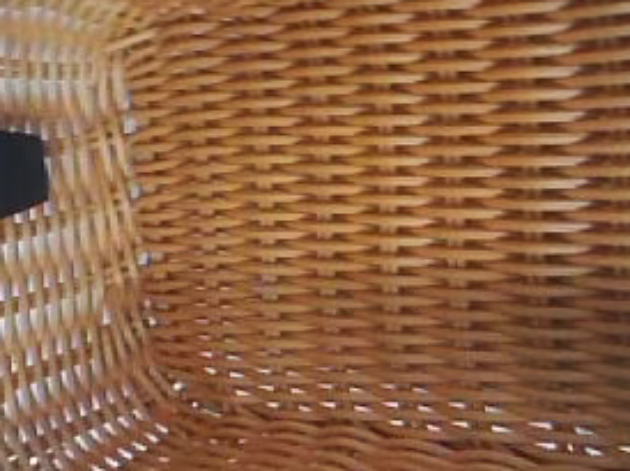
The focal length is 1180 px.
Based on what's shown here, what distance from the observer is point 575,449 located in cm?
29.1

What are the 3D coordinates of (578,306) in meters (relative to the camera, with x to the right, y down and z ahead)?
(0.064, 0.017, 0.285)

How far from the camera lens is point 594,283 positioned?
28.1cm

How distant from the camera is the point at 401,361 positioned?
318mm

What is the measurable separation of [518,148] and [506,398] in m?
0.064

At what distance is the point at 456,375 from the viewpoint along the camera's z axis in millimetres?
308

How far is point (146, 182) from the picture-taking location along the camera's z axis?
0.365m

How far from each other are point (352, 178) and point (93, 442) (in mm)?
120

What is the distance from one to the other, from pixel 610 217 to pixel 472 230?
0.037m

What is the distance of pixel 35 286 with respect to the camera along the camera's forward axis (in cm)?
35.4

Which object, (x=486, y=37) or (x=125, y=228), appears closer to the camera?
(x=486, y=37)

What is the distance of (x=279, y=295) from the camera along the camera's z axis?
34.0 centimetres

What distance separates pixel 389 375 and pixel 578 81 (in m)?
0.096

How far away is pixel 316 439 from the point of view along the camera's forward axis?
13.19 inches

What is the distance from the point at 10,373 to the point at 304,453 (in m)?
0.093

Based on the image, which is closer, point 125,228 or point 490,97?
point 490,97

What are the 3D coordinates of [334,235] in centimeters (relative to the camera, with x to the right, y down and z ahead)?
(0.6, 0.0, 32.5)

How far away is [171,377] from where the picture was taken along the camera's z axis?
1.222ft

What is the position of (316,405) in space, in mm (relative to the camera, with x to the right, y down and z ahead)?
(1, 49, 338)

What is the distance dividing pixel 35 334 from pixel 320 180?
0.102 m
